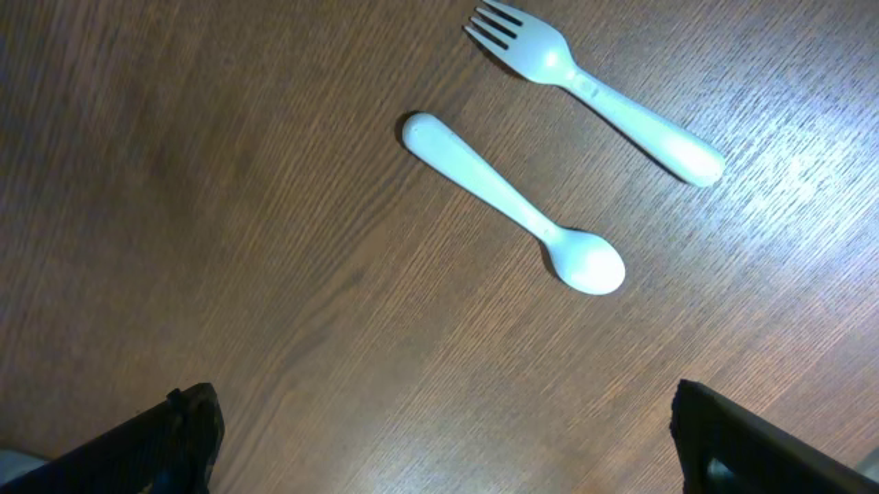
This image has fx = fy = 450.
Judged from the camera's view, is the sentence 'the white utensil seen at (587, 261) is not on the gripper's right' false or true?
false
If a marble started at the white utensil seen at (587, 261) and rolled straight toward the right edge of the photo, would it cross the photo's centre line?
no
